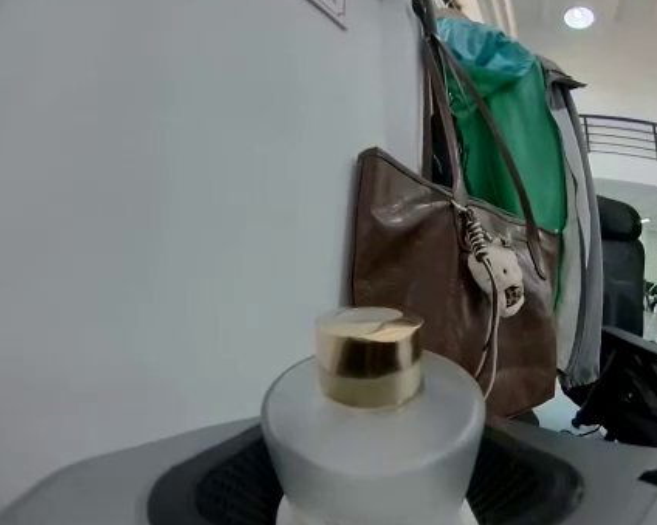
### Of the brown bag at 433,279 and the point at 197,113, which is a longer way from the camera? Use a full sentence.
Given the brown bag at 433,279 and the point at 197,113, the farther one from the lens is the brown bag at 433,279.

### From where the camera stands, is the point at 394,267 or the point at 240,247 closer? Use a full sentence.
Of the two, the point at 394,267 and the point at 240,247, the one nearest the camera is the point at 240,247.

### If you stretched a string from the brown bag at 433,279 straight to the point at 253,282, how long would it be? Use a full sentence.
The distance of the brown bag at 433,279 from the point at 253,282 is about 151 mm.

### Which is at less depth: the point at 253,282 or the point at 369,186? Use a full sentence.
Between the point at 253,282 and the point at 369,186, the one that comes first in depth is the point at 253,282.

### If I'm looking through this camera, how far away is the point at 456,200? Tell me briefly.
The depth at the point at 456,200 is 219 mm.

